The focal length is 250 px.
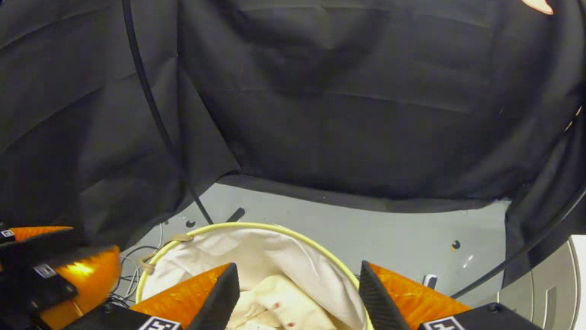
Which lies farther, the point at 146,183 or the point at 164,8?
the point at 146,183

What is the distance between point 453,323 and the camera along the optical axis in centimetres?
6.2

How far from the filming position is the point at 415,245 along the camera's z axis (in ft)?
2.459

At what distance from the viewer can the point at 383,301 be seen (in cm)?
10.3

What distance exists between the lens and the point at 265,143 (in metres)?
1.009

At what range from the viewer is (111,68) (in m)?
0.613

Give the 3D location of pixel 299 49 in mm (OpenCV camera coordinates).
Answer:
(17, -428, 715)

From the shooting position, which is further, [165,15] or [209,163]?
[209,163]

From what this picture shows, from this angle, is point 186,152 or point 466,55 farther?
point 186,152

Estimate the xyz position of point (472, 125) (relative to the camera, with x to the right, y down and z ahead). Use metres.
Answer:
(0.640, -0.162, 0.687)

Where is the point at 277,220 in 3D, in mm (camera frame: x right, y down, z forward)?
(-60, 245, 925)

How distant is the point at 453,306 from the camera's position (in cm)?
8.0

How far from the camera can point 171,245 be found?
1.089 ft

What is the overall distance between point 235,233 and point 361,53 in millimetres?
672

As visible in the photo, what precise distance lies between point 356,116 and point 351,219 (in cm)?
43.8

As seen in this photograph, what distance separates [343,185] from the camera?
1040mm

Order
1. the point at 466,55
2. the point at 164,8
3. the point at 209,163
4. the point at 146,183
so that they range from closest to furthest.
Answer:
the point at 466,55, the point at 164,8, the point at 146,183, the point at 209,163

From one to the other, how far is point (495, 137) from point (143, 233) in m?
1.553

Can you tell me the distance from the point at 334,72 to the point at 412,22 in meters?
0.321

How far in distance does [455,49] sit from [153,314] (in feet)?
2.922

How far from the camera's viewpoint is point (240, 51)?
0.771m

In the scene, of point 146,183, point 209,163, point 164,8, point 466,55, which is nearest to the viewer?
point 466,55

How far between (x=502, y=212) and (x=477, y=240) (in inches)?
9.92
